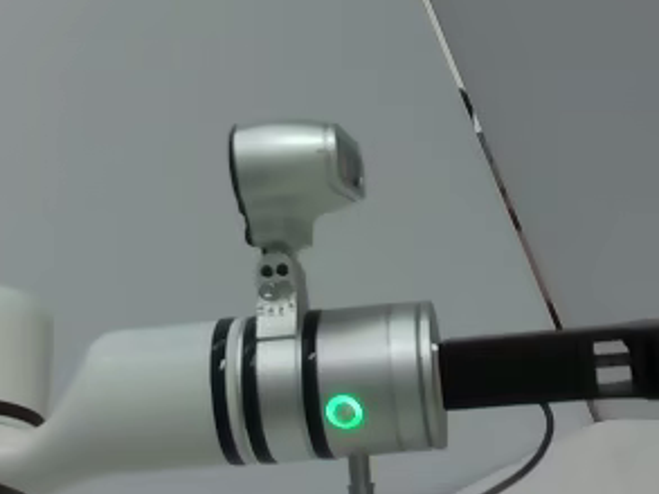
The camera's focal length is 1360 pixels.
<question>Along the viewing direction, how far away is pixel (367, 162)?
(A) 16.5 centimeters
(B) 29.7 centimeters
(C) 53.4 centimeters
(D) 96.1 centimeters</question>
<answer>D</answer>
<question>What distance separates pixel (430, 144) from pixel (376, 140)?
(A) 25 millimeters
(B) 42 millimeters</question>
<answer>B</answer>
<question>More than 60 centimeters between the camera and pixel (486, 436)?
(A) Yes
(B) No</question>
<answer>A</answer>
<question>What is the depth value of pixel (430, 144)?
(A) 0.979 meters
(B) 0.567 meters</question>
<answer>A</answer>
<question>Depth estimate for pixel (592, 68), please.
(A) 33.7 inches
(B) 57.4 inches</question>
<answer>A</answer>
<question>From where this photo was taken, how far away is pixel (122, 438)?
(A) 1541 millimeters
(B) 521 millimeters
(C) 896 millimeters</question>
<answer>B</answer>
